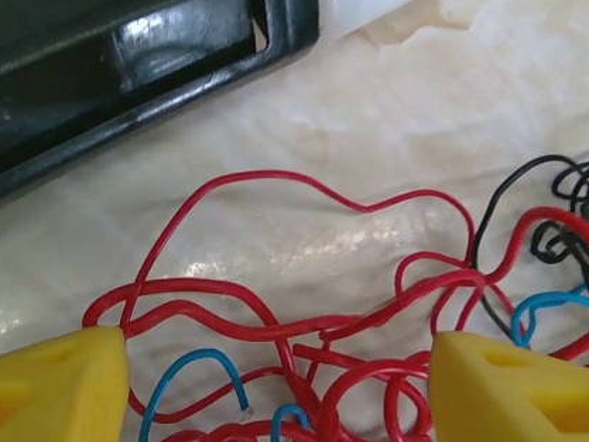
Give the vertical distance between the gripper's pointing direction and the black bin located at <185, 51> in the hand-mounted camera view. 0.041 meters up relative to the gripper axis.
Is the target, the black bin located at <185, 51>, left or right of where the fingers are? Looks like left.
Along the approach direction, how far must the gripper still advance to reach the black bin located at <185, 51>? Estimated 0.041 meters.
